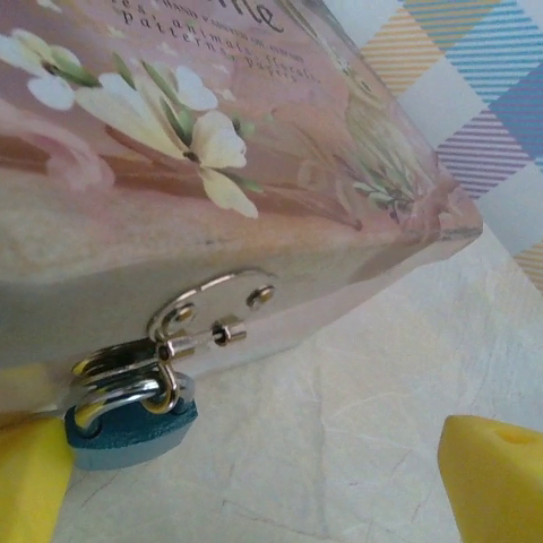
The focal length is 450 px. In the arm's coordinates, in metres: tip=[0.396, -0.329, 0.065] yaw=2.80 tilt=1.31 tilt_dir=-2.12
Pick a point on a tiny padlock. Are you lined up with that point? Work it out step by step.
Tiny padlock: pixel (127, 436)
Spot straight below the gripper: (153, 497)
Error right in the image ≈ -0.023 m
Error up in the image ≈ -0.001 m
Image right, in the arm's axes = (cos(yaw), sin(yaw)) = (cos(2.80), sin(2.80)) = (-0.942, 0.335)
Image up, in the arm's axes = (-sin(yaw), cos(yaw)) = (-0.335, -0.942)
Move = error right × image right + error up × image up = -0.023 × (-0.942, 0.335) + (-0.001) × (-0.335, -0.942) = (0.022, -0.007) m
Goal = tip + move = (0.396, -0.329) + (0.022, -0.007) = (0.418, -0.336) m
Length of the move = √(0.022² + (-0.007)²) = 0.023 m
Lined up (within 0.02 m)? 0.023 ≥ 0.02, so no
